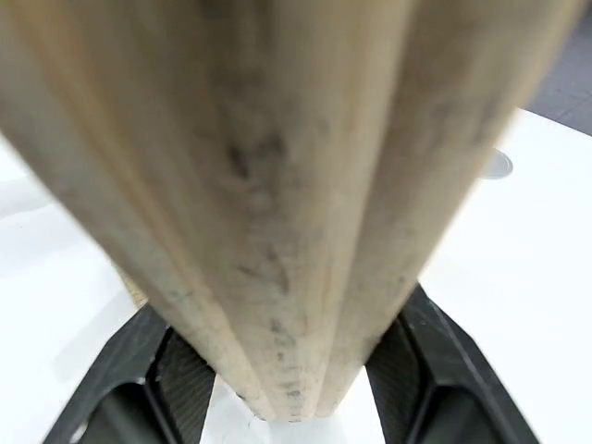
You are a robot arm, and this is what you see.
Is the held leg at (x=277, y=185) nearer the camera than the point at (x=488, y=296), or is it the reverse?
the held leg at (x=277, y=185)
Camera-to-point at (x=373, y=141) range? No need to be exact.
32 mm
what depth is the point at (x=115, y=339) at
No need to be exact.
62 mm
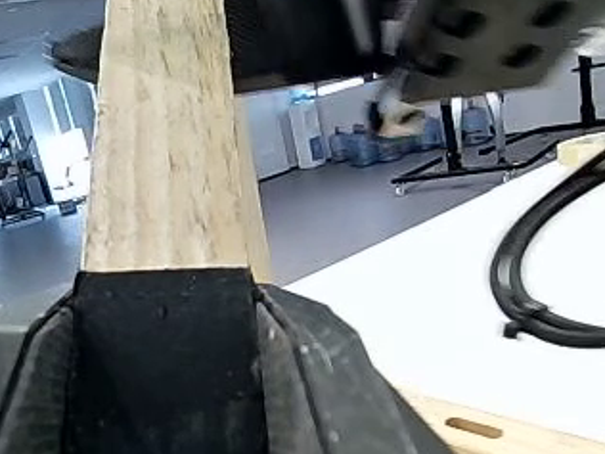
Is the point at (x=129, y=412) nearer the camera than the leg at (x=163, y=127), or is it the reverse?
the point at (x=129, y=412)
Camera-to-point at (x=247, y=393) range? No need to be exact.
83 mm
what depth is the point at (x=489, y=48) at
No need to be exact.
159 mm
